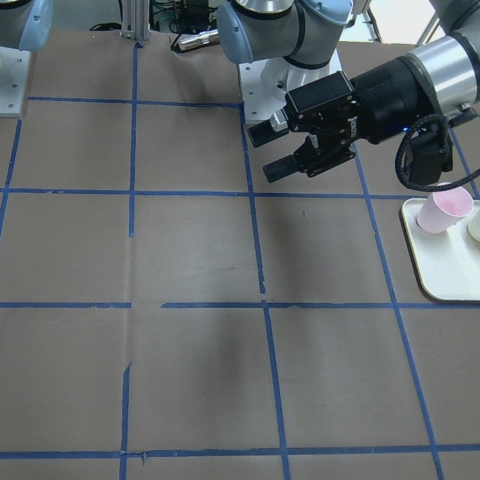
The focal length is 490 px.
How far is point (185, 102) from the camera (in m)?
1.099
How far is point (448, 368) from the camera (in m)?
0.827
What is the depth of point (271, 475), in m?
0.729
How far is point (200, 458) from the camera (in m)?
0.737
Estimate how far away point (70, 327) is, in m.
0.831
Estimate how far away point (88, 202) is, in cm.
95.3
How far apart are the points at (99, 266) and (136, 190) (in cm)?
18.0
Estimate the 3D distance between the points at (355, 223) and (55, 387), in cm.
63.6
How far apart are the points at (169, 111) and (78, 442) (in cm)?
70.2
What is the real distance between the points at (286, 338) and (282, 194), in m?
0.303
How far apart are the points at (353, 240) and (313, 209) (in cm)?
9.8
